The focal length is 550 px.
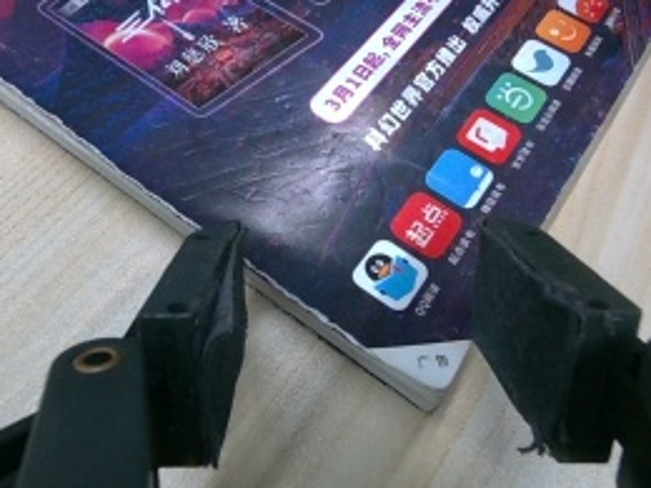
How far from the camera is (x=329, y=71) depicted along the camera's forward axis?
0.440 ft

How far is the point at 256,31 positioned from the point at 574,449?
117mm

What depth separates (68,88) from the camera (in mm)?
126

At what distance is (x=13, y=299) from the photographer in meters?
0.111

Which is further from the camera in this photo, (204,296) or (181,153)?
(181,153)

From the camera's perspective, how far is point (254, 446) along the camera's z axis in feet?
0.337

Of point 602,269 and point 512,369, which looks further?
point 602,269

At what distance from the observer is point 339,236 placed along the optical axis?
11.4 centimetres

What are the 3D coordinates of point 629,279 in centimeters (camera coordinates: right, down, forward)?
(6.8, 0.8, 12.3)

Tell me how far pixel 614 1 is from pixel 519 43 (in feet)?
0.117

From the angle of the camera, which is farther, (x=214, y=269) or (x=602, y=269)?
(x=602, y=269)

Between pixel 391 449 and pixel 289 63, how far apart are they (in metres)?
0.092

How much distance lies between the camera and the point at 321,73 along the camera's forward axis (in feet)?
0.438

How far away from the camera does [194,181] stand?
0.386 feet

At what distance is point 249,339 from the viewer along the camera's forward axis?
0.365 ft

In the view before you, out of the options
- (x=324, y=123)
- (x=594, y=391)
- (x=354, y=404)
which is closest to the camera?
(x=594, y=391)

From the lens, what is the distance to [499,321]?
0.279 feet

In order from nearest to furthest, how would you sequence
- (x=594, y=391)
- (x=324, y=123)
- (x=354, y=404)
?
(x=594, y=391), (x=354, y=404), (x=324, y=123)

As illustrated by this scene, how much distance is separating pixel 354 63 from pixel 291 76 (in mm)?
16

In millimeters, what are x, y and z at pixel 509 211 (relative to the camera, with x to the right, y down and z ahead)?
(40, -7, 120)

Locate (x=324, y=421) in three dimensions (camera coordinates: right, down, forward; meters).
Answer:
(0.000, 0.034, 0.106)

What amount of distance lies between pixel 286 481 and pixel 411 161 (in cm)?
7.2

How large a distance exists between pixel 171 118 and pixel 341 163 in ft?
0.134
